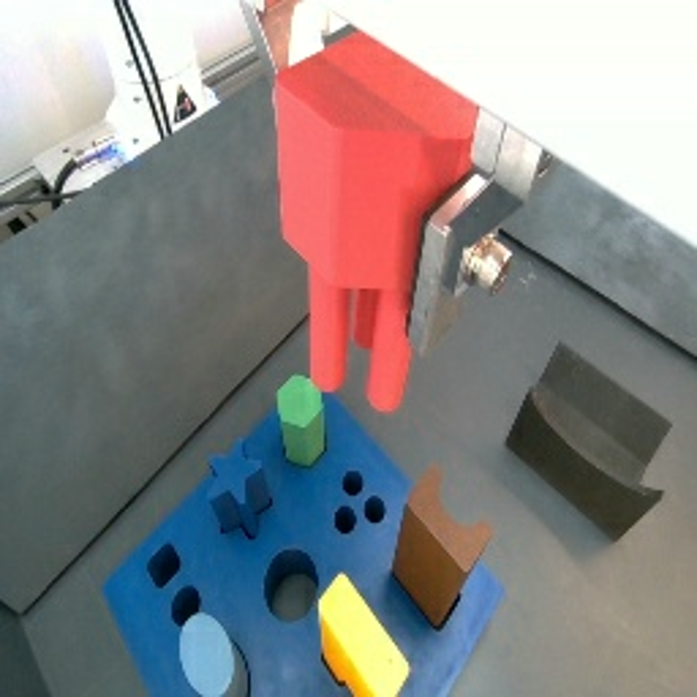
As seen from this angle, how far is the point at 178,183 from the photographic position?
0.44 m

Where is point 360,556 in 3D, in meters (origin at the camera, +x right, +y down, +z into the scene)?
(0.017, 0.126, 0.348)

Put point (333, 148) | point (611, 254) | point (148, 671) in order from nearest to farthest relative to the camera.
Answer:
point (333, 148)
point (148, 671)
point (611, 254)

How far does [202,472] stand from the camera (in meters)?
0.44

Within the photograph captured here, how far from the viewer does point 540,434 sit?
1.337ft

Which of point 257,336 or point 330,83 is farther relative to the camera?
point 257,336

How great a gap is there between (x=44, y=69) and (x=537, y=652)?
84.9cm

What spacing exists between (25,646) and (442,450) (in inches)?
15.66

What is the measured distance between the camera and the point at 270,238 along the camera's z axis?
50.2 centimetres

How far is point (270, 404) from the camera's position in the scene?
1.563ft

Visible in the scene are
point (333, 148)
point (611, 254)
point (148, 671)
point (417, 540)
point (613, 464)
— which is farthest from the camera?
point (611, 254)

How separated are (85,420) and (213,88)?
0.66 meters

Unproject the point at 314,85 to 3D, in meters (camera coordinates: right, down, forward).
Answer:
(-0.007, -0.057, 0.121)

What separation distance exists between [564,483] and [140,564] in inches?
15.35

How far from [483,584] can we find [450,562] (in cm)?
10.6

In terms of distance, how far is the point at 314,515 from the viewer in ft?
1.20

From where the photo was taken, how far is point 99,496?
1.315 feet

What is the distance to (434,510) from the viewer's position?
0.26m

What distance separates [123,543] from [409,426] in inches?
11.71

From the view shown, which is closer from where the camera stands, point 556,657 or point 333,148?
point 333,148

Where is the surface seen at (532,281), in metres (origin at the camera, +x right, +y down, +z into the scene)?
(0.257, -0.070, 0.568)

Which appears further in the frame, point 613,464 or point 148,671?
point 613,464

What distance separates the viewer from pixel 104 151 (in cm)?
60.4
